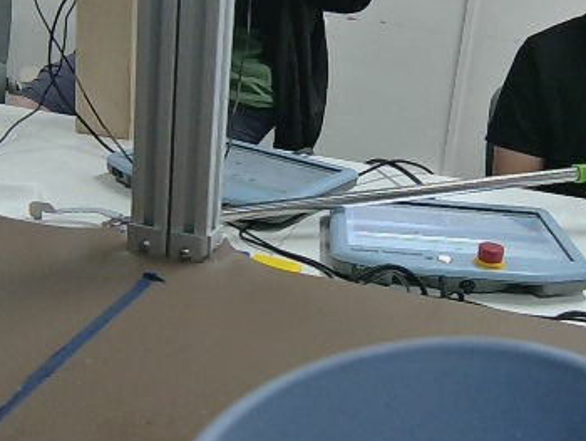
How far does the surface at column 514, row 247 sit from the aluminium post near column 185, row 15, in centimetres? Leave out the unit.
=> 52
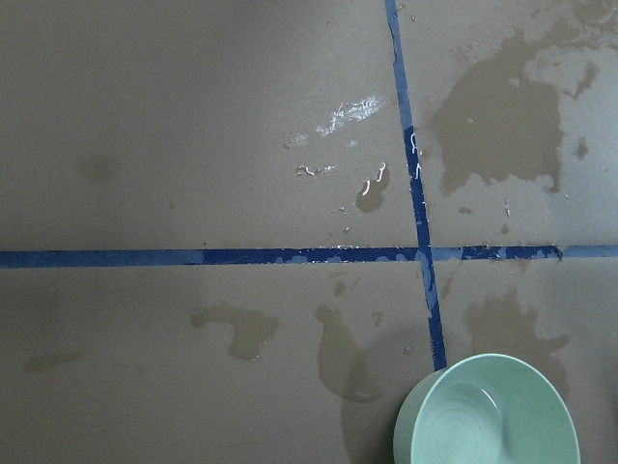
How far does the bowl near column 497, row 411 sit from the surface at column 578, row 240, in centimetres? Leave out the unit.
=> 16
